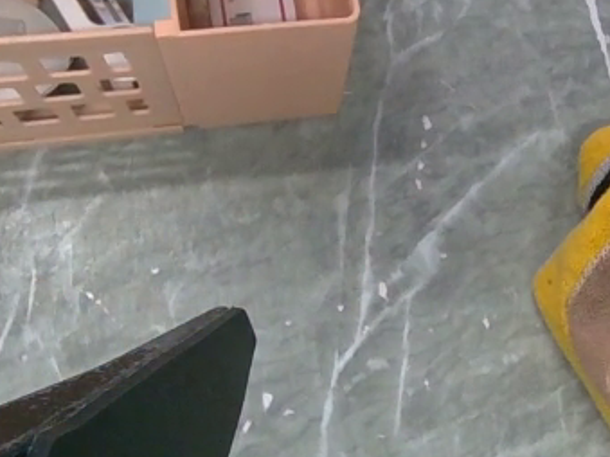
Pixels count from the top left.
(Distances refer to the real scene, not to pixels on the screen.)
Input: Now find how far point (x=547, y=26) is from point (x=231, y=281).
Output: Around 20.0 centimetres
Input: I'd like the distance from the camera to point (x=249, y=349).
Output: Around 15.9 centimetres
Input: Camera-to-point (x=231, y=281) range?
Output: Around 34.6 centimetres
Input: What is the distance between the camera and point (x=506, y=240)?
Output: Around 35.2 centimetres
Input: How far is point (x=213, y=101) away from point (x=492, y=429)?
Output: Around 18.3 centimetres
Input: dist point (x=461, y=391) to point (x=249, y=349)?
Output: Around 20.0 centimetres
